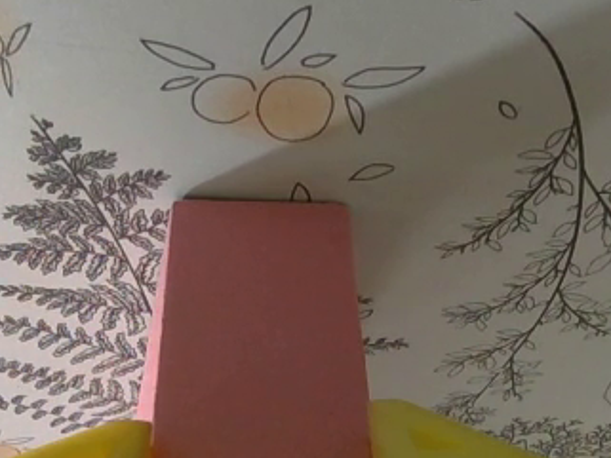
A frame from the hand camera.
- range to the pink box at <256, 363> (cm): 9.8
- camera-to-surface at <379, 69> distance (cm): 9.9
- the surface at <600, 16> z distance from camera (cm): 9.3
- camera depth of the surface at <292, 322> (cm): 10.3
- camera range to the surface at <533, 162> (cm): 11.5
